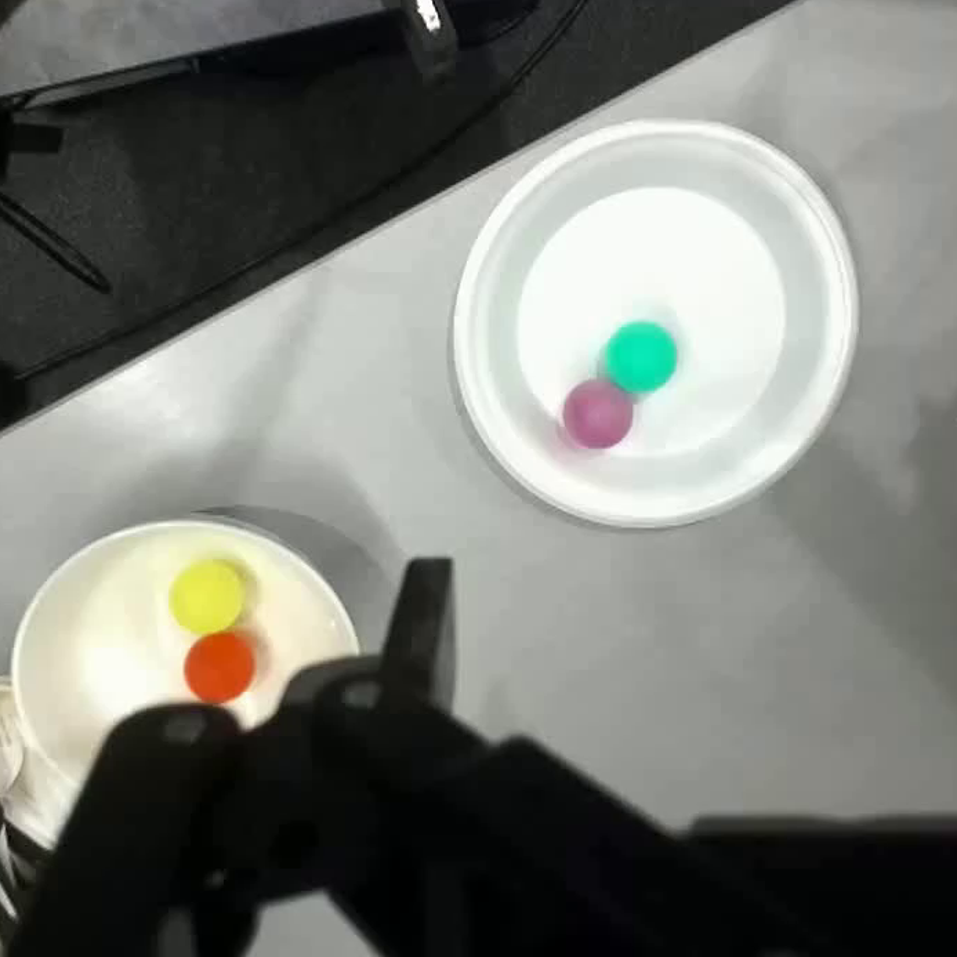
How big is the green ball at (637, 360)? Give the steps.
True size ≈ 3.9 cm
Opposite edges: (615, 383), (666, 331)
Size in pixels = √((666 − 615)² + (383 − 331)²) = 73 px
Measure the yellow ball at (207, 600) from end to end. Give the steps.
True size ≈ 4.0 cm
Opposite edges: (207, 559), (207, 633)
Size in pixels = 633 − 559 = 74 px
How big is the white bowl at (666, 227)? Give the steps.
True size ≈ 22.1 cm
Opposite edges: (655, 122), (655, 525)
Size in pixels = 525 − 122 = 403 px
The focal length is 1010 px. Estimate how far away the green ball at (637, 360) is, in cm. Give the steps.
Depth = focal length × true size ÷ size in pixels = 1010 × 3.9 ÷ 73 = 54.0 cm
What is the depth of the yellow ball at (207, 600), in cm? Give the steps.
Depth = focal length × true size ÷ size in pixels = 1010 × 4.0 ÷ 74 = 54.6 cm
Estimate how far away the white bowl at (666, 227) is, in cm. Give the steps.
Depth = focal length × true size ÷ size in pixels = 1010 × 22.1 ÷ 403 = 55.4 cm
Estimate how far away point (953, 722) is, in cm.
66.9
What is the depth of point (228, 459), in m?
0.573
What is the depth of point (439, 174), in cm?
130.1
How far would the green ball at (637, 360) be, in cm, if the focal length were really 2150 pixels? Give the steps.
Depth = focal length × true size ÷ size in pixels = 2150 × 3.9 ÷ 73 = 114.9 cm
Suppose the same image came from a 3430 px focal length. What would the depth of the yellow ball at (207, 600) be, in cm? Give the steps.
Depth = focal length × true size ÷ size in pixels = 3430 × 4.0 ÷ 74 = 185.4 cm
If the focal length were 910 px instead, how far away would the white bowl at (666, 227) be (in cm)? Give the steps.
Depth = focal length × true size ÷ size in pixels = 910 × 22.1 ÷ 403 = 49.9 cm
